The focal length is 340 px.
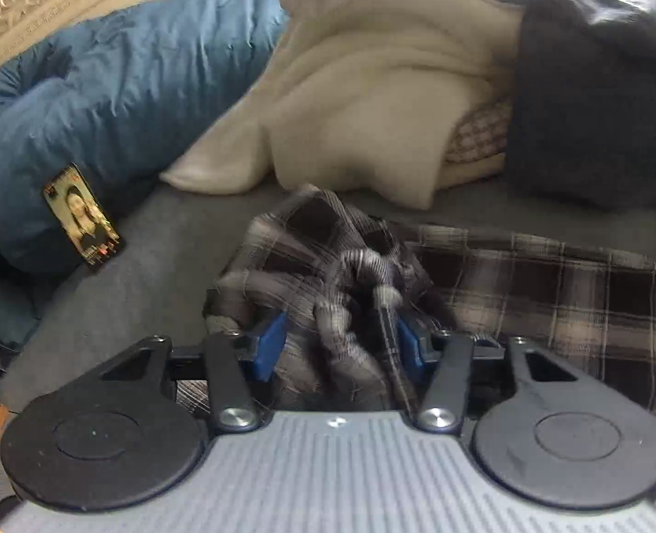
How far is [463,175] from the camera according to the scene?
22.8cm

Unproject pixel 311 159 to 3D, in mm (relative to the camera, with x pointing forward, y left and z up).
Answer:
(281, 15, 91)

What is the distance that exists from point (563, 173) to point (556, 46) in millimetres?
85

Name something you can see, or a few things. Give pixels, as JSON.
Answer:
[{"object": "plaid garment", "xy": [344, 277]}]

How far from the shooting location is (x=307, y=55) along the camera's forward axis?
28.0 centimetres

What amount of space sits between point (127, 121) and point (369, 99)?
15.07 inches

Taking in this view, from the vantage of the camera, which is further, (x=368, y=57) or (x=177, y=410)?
(x=368, y=57)

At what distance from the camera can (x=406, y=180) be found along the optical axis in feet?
0.777

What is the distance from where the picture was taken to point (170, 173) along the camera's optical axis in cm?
47.9

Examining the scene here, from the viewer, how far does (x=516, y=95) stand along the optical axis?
17.0 cm

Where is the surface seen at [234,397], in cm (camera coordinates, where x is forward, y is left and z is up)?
(6.3, 1.8, -2.6)

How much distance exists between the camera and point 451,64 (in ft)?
0.678

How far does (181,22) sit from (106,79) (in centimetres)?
17.2

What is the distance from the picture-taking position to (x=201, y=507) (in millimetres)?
36

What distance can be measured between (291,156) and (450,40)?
16.7cm

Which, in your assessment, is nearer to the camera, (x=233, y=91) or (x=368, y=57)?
(x=368, y=57)

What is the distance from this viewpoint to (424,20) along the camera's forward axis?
19.7 centimetres
